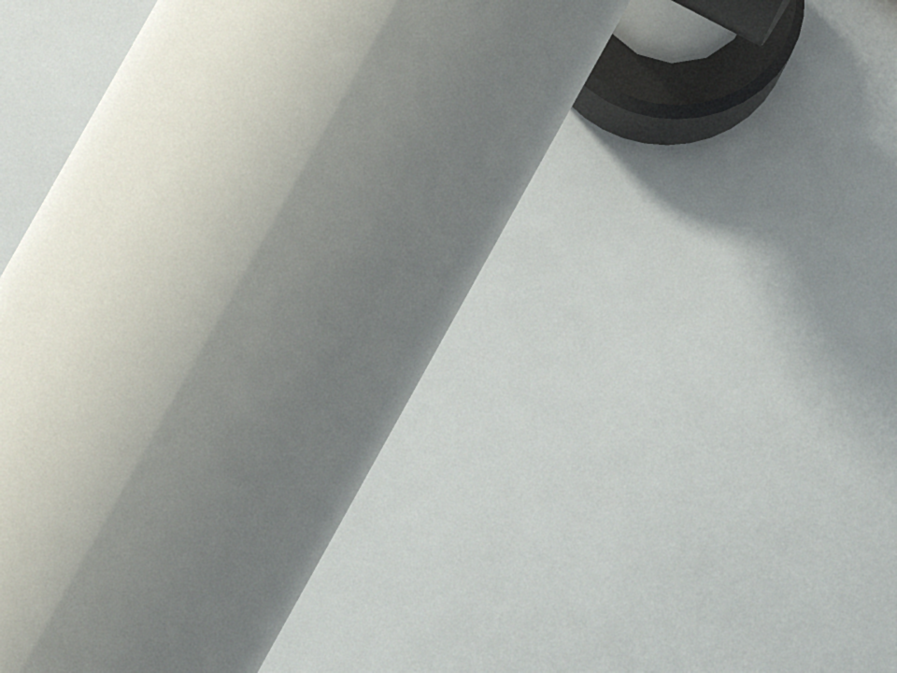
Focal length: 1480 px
> Could you estimate how far pixel (299, 542) is from the camera?
A) 7.8 inches B) 3.9 inches C) 15.6 inches
A) 7.8 inches
> Tell me how far into the scene pixel (462, 301) sits, measured from the camera.
A) 13.2 inches B) 8.3 inches
B) 8.3 inches
> Which object has the greater depth, pixel (704, 75) or pixel (150, 109)?
A) pixel (150, 109) B) pixel (704, 75)
B) pixel (704, 75)
